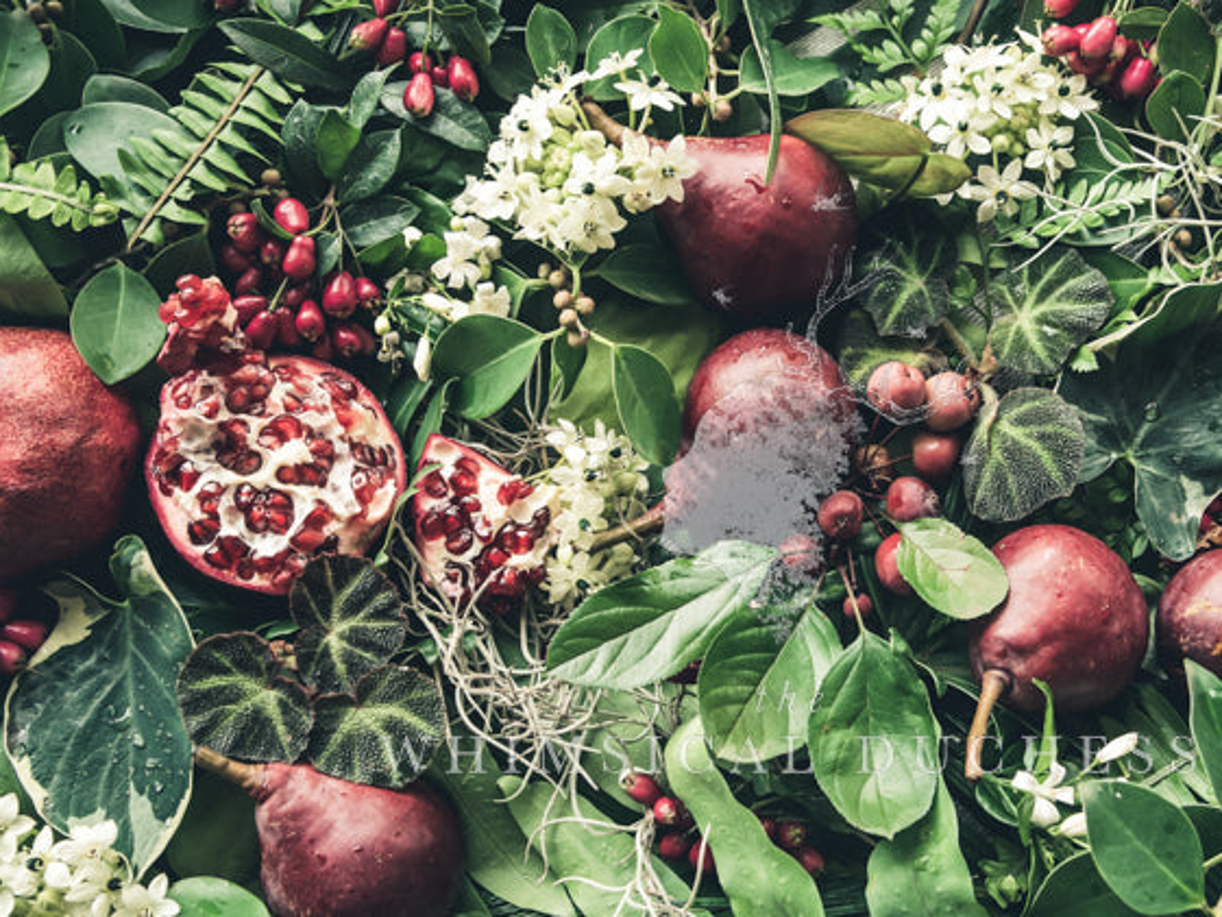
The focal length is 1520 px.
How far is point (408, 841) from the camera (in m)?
0.508
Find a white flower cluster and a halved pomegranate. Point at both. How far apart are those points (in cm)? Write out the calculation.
White flower cluster: at (563, 177), depth ≈ 51.1 cm
Halved pomegranate: at (271, 467), depth ≈ 51.3 cm
Offset across the image ≈ 13.8 cm
Depth offset = 51.3 - 51.1 = 0.2 cm
Distance = √(offset across the image² + depth offset²) = √(13.8² + 0.2²) = 13.8 cm
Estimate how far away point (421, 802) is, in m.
0.518
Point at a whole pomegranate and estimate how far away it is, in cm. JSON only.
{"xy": [7, 449], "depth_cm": 50.3}
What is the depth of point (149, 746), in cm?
52.2
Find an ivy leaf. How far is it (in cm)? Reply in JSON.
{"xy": [1190, 408], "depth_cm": 52.1}
